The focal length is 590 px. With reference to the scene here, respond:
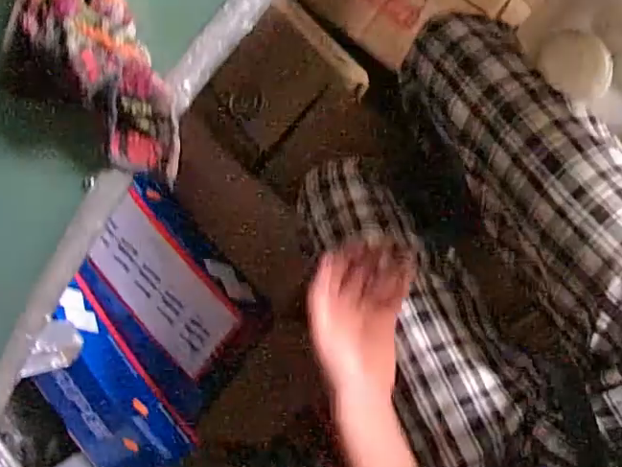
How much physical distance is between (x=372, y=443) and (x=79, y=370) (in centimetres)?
50.5

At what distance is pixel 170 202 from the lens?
766mm

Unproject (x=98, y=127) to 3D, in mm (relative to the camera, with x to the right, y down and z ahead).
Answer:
(-156, -66, 399)

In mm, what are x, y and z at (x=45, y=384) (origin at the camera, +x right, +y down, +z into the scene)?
(-402, 229, 786)

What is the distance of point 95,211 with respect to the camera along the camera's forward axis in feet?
1.459

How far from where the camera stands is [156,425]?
750mm

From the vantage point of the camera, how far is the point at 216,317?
760 millimetres

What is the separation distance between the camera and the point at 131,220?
775 millimetres

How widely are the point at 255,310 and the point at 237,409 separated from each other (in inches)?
5.37

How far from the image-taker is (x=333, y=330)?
43.7 centimetres

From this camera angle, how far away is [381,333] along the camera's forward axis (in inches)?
18.53

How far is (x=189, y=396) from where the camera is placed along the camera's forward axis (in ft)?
2.520

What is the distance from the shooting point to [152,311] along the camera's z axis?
78.0 cm

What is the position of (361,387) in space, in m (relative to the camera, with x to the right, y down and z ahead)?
(0.032, 0.114, 0.431)
